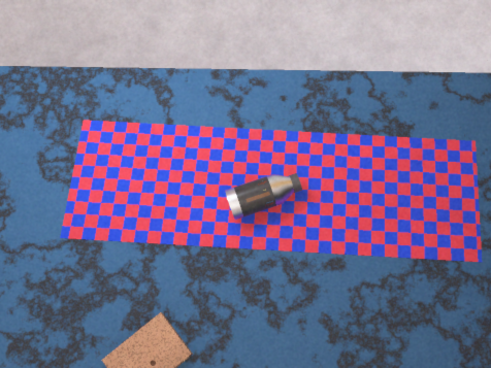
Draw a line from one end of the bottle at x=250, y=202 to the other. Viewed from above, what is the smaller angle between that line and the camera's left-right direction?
Around 18°.
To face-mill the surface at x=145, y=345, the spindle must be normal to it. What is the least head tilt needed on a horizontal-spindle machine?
Around 90°.
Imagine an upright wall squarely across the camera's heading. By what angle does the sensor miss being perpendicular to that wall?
Around 19°.
